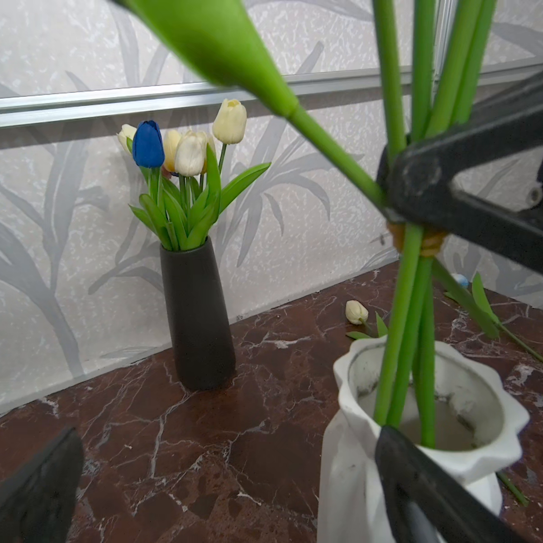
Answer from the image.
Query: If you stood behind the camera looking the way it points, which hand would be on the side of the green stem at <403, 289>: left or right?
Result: right
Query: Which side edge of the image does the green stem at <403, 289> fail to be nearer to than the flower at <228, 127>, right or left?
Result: left
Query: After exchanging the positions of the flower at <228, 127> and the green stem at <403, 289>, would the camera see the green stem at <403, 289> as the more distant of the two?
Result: yes
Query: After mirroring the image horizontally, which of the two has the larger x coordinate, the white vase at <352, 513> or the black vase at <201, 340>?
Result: the black vase
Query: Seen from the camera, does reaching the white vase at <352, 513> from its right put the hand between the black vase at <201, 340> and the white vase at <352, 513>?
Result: no
